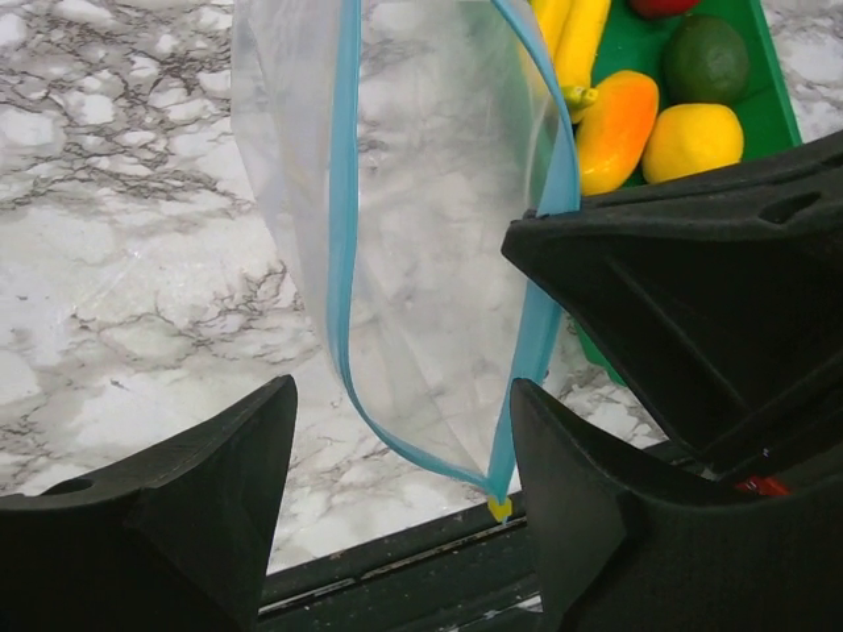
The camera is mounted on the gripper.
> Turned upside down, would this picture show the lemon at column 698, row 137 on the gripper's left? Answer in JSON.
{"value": "yes"}
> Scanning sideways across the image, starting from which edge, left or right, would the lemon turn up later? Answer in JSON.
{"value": "left"}
